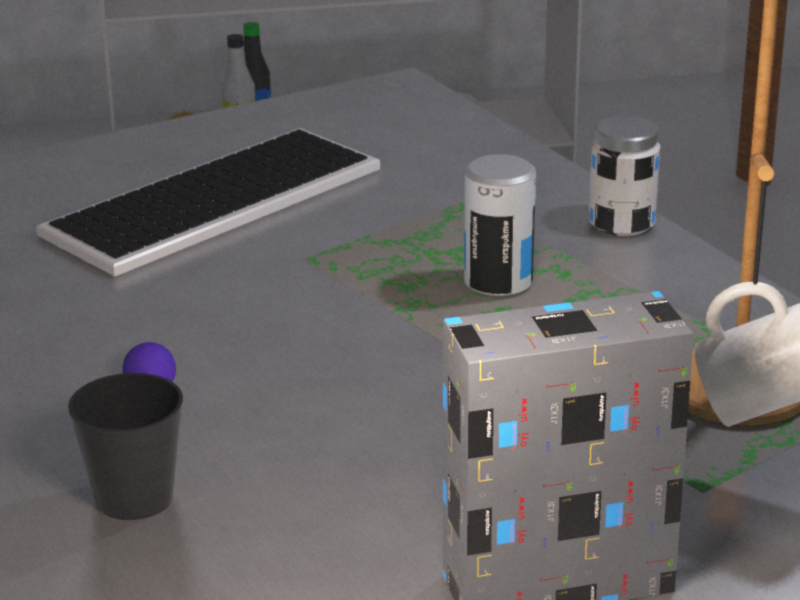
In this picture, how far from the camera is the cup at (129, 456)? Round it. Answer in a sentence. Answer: The depth of the cup at (129, 456) is 1.4m.
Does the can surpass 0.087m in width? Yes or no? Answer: no
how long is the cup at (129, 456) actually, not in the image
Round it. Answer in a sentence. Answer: The length of the cup at (129, 456) is about 0.1m.
